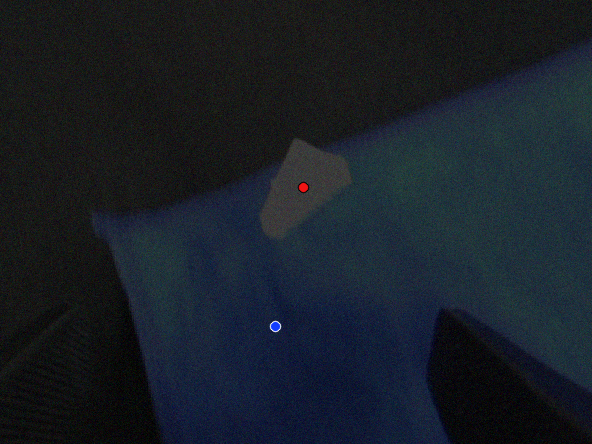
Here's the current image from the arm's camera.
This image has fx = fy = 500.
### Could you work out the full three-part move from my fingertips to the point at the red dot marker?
Right: 0.6 inches, then up: 0.6 inches, then forward: 2.9 inches.

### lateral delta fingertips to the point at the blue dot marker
Right: 0.2 inches.

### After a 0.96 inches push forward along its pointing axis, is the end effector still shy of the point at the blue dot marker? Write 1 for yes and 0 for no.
1

